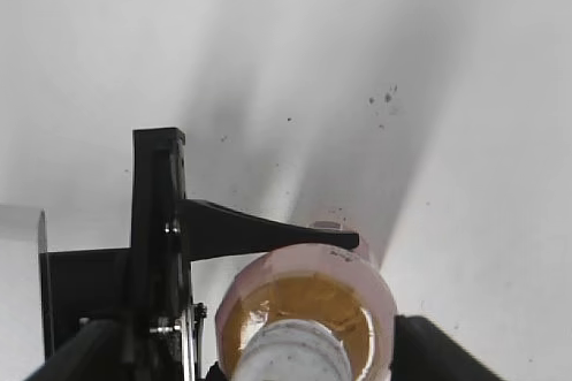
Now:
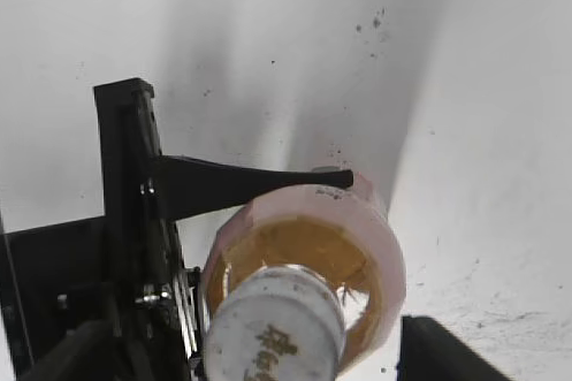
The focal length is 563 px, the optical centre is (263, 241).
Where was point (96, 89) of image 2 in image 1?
[135, 132]
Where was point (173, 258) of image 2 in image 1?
[184, 293]
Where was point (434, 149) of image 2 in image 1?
[428, 217]
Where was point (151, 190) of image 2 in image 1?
[175, 230]
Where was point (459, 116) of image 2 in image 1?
[454, 191]
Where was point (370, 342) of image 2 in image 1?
out of view
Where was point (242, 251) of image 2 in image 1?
[261, 299]
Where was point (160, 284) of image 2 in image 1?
[174, 318]
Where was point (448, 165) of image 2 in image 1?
[439, 234]
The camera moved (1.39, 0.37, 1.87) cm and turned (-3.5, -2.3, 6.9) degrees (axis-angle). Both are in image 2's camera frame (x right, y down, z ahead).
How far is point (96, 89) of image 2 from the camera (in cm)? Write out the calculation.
Same point in image 1: (135, 132)
Lens distortion: small
With the camera's turn undone = (135, 132) rotated by (3.5, 2.3, -6.9) degrees = (143, 112)
Shift in x = 143 - 96 = 47 px
Pixels from centre = 143 - 263 = -120 px
Depth = (focal length * move right - pixels from centre * move ahead) / shift = (563 * 1.39 - (-120) * 1.87) / 47 = (782.57 - (-224.4)) / 47 = 1006.97 / 47 = 21.4 cm
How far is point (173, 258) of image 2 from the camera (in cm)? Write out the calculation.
Same point in image 1: (184, 293)
Lens distortion: small
With the camera's turn undone = (184, 293) rotated by (3.5, 2.3, -6.9) degrees = (212, 266)
Shift in x = 212 - 173 = 39 px
Pixels from centre = 212 - 263 = -51 px
Depth = (focal length * move right - pixels from centre * move ahead) / shift = (563 * 1.39 - (-51) * 1.87) / 39 = (782.57 - (-95.37)) / 39 = 877.94 / 39 = 22.5 cm
